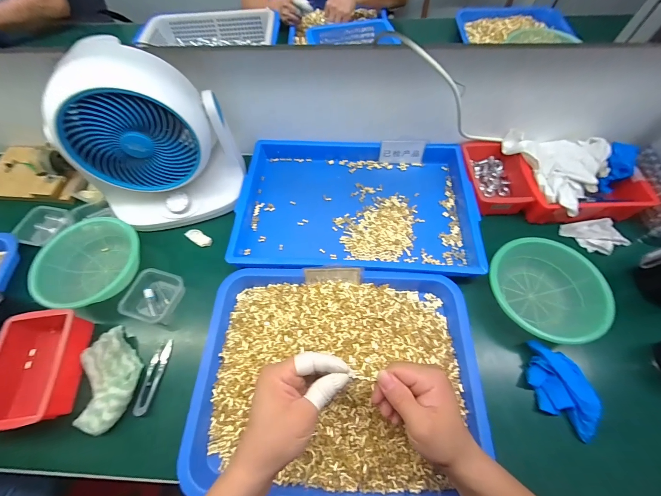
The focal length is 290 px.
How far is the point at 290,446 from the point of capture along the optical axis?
271 millimetres

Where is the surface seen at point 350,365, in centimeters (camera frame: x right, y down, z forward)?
(2.8, 16.3, 39.7)

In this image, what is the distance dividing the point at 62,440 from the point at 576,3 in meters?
2.225

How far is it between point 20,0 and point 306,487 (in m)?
1.428

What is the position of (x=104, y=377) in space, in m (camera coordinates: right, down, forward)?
(-0.332, 0.191, 0.420)

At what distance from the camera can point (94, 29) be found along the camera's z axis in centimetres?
108.2

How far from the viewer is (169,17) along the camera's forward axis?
0.719m

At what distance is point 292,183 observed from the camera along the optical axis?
1.957 feet

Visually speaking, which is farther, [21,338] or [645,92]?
[645,92]

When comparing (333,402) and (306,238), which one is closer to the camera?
(333,402)

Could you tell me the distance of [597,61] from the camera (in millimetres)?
563

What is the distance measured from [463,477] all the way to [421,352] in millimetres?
152

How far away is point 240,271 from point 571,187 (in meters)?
0.580

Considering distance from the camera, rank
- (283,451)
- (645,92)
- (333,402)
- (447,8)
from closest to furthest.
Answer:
(283,451), (333,402), (645,92), (447,8)

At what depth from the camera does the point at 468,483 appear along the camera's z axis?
27.3 cm

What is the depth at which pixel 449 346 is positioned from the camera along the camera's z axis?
0.424 m

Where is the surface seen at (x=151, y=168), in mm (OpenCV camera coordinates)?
(-287, -128, 460)

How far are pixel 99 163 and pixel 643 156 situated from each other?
910 millimetres

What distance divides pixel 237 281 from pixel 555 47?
82.0 centimetres

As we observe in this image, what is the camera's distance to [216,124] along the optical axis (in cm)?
46.5

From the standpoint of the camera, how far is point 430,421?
0.272 m

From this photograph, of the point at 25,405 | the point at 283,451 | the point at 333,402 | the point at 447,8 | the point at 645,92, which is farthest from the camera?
the point at 447,8

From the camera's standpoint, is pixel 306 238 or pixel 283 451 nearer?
pixel 283 451
